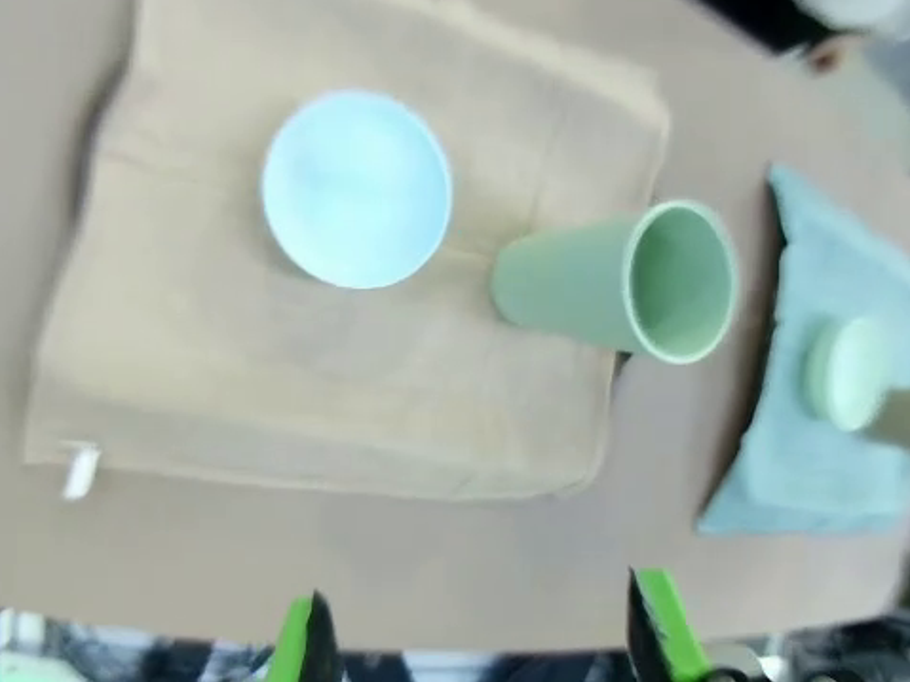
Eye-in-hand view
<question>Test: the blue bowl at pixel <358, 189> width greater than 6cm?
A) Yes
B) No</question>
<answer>A</answer>
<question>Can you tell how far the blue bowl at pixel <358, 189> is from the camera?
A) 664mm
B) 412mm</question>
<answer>B</answer>
